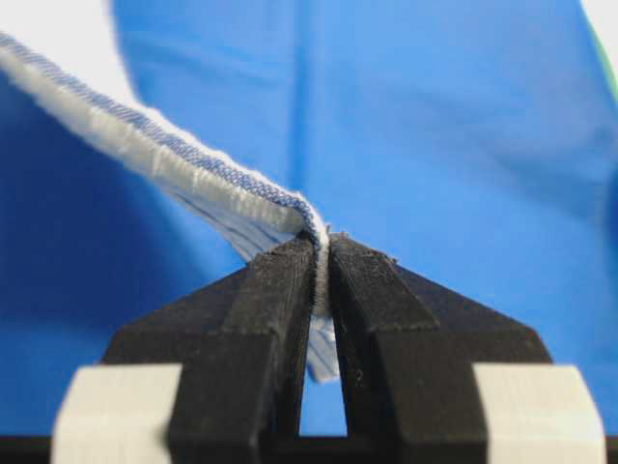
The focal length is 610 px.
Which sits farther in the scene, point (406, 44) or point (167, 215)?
point (406, 44)

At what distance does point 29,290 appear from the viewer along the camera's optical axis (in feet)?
0.966

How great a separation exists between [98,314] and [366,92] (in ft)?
0.719

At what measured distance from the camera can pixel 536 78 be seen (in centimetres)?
45.5

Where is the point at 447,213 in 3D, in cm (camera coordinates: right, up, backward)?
(9.4, 0.9, -38.4)

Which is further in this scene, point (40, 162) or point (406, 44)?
point (406, 44)

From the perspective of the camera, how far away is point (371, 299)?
3.78 inches

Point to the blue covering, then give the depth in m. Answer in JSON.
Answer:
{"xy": [435, 145], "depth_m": 0.402}

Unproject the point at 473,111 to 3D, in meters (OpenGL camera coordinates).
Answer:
(0.121, 0.080, -0.424)

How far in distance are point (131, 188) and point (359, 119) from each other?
0.494 ft

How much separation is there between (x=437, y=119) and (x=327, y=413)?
0.209 meters

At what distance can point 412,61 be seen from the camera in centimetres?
42.5

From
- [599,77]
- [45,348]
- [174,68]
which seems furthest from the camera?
[599,77]

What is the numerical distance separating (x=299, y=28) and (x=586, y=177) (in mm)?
225

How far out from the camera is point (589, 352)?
0.376m

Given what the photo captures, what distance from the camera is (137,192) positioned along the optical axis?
0.329 meters

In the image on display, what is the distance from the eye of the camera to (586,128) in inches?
17.72

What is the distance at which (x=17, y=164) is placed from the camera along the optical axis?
0.316 meters
